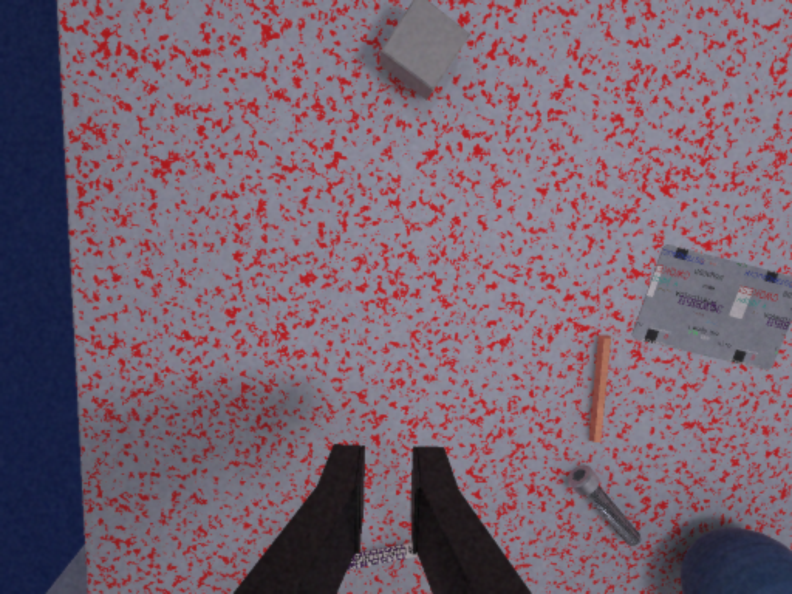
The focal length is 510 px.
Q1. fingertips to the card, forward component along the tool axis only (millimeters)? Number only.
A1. 118

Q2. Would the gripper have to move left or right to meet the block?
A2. right

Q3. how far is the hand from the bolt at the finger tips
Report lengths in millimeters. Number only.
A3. 178

